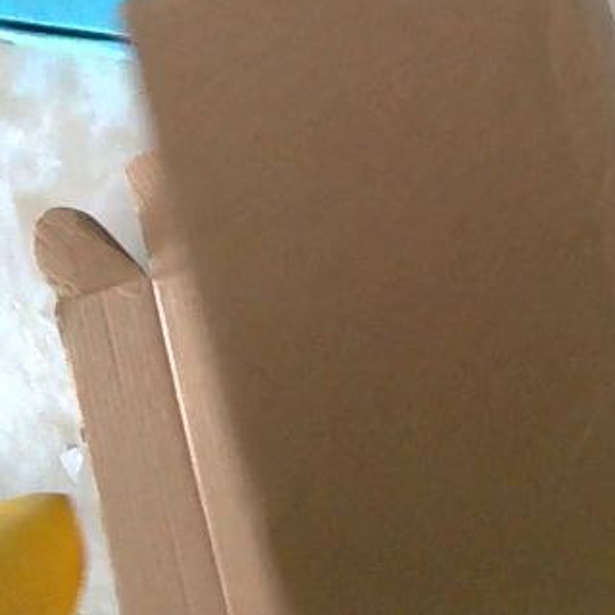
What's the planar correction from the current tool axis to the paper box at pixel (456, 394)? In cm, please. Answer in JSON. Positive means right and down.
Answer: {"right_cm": 0.4, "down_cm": -2.3}
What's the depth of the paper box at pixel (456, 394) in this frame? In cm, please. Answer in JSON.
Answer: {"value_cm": 8.1}
